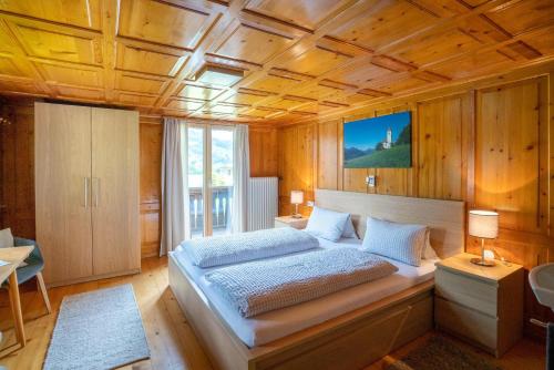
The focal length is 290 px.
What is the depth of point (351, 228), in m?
3.777
